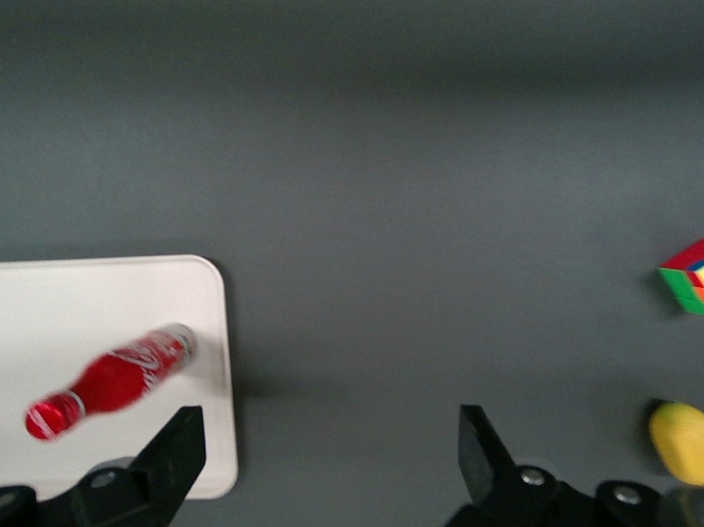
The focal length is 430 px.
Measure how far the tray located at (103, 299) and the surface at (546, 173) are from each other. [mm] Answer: It comes to 488 millimeters.
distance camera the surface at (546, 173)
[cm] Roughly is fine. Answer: Maybe 44 centimeters.
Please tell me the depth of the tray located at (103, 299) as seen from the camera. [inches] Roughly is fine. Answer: The tray located at (103, 299) sits about 18 inches away.
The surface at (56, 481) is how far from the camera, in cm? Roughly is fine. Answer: Looks like 49 centimeters.
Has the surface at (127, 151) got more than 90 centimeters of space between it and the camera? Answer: Nope.
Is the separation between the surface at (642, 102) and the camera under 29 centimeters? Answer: Nope.
